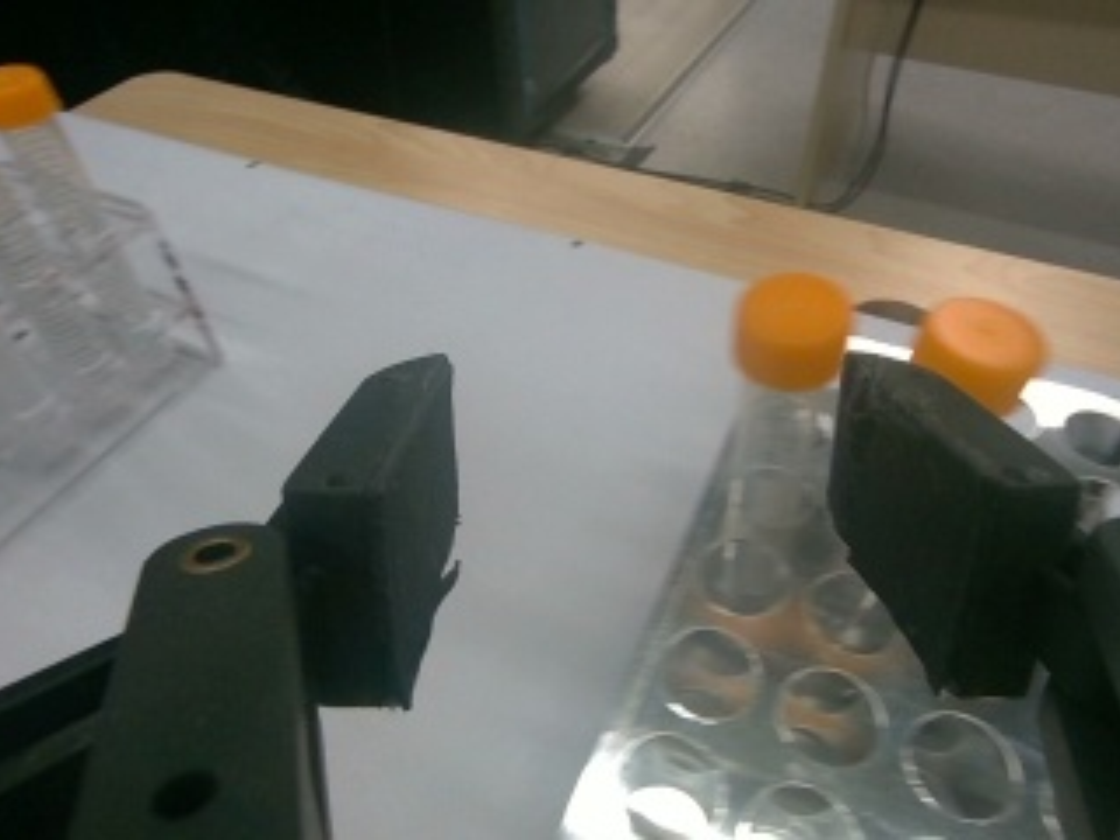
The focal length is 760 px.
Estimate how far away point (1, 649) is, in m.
0.231
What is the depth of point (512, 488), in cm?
27.0
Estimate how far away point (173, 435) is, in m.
0.288
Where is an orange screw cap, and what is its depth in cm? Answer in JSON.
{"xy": [5, 92], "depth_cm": 21.8}
